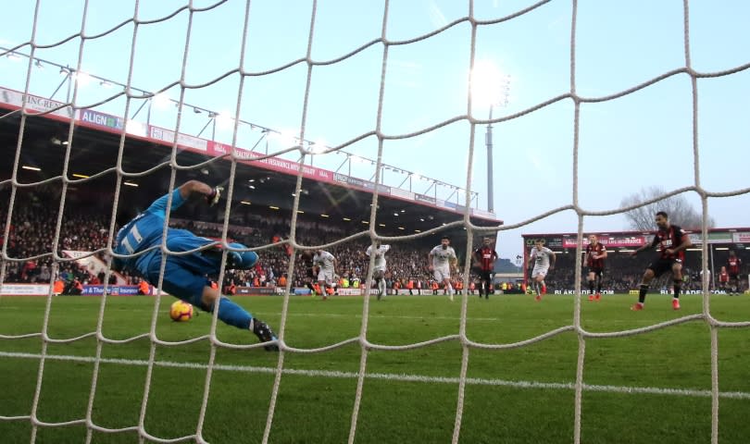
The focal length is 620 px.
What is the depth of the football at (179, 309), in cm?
788.7
